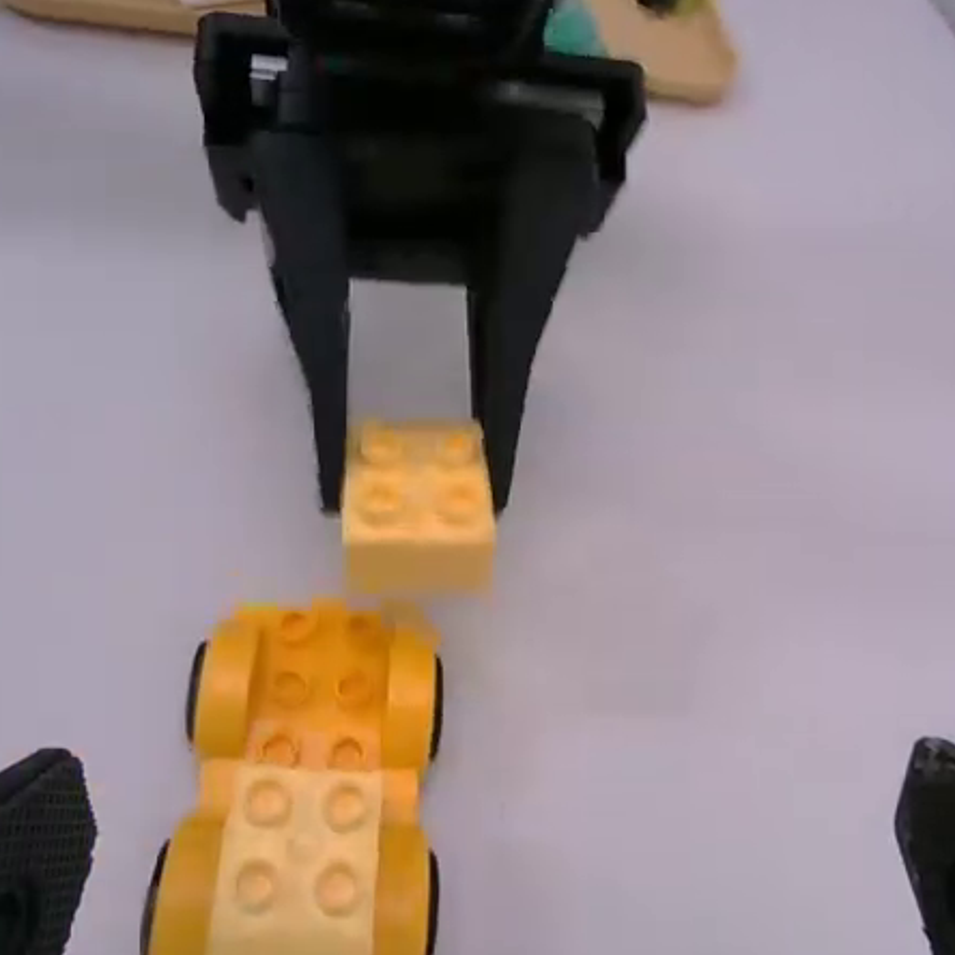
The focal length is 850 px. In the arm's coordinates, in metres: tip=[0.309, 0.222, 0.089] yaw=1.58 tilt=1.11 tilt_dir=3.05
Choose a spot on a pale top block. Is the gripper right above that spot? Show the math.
Pale top block: at (297, 870)
Where the gripper would land: (401, 934)
Offset right in the image ~ -0.022 m
Offset up in the image ~ 0.010 m
Image right, in the arm's axes = (cos(yaw), sin(yaw)) = (cos(1.58), sin(1.58)) = (-0.009, 1.000)
Image up, in the arm's axes = (-sin(yaw), cos(yaw)) = (-1.000, -0.009)
Move = offset right * image right + offset up * image up = -0.022 * (-0.009, 1.000) + 0.010 * (-1.000, -0.009) = (-0.010, -0.022) m
New position = tip + move = (0.309, 0.222) + (-0.010, -0.022) = (0.299, 0.200) m
Length of the move = sqrt((-0.010)**2 + (-0.022)**2) = 0.024 m
Lined up (within 0.02 m)? 0.024 >= 0.02, so no
